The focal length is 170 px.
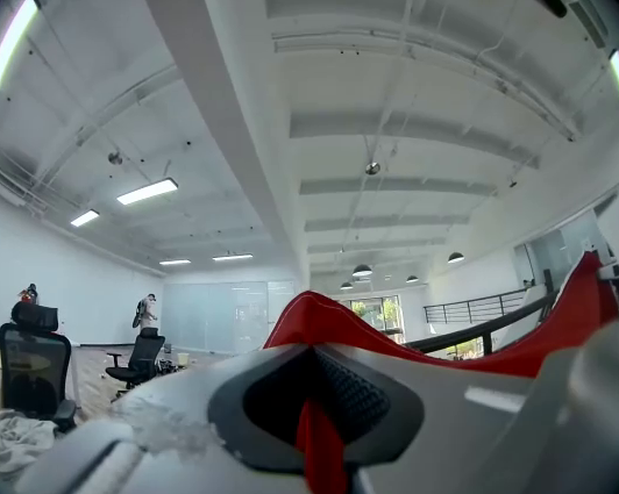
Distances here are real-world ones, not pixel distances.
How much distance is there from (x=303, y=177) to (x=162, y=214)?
3817 mm

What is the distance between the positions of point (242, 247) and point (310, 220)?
2.500 meters

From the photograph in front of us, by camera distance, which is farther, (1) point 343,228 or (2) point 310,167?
(1) point 343,228

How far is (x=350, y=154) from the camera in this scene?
9.550 ft

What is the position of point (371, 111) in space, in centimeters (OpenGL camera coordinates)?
(88.8, 195.0, -210.4)

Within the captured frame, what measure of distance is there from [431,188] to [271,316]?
18.487 feet

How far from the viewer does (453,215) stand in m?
4.756

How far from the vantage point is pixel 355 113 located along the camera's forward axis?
2150 mm

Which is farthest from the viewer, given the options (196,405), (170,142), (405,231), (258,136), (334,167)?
(405,231)

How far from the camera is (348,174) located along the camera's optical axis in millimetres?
3413

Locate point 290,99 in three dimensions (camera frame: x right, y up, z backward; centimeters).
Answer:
(-24.1, 194.4, -193.1)

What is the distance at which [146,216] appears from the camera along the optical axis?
3.762 meters

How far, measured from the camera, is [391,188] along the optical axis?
3551 mm

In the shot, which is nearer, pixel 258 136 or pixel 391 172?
pixel 258 136

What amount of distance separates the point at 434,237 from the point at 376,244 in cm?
233.1

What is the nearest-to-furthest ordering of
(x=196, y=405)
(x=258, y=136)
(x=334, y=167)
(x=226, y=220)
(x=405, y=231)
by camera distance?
1. (x=196, y=405)
2. (x=258, y=136)
3. (x=334, y=167)
4. (x=226, y=220)
5. (x=405, y=231)

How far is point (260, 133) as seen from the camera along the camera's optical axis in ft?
3.394

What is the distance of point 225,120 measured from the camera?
75.5 cm

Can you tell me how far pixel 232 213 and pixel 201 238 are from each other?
76.85 inches

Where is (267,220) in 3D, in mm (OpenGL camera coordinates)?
(-426, 272, -1738)

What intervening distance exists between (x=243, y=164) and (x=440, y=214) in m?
5.795

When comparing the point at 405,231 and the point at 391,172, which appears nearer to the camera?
the point at 391,172

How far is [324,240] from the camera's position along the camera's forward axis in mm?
5774
